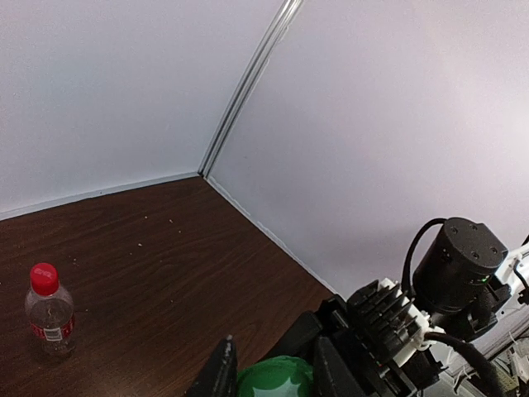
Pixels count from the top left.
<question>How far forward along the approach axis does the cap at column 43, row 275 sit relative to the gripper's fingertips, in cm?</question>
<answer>I'd say 9.0 cm.</answer>
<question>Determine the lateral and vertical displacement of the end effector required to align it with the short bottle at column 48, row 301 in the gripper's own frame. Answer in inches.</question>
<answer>You'd move 9.1 in left and 3.5 in down.</answer>
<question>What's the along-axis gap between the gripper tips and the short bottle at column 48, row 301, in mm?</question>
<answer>Something like 86 mm.</answer>
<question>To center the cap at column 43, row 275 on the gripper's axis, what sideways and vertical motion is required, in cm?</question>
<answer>Go 22.3 cm left and 5.6 cm down.</answer>
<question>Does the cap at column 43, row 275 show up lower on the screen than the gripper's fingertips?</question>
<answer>No.</answer>
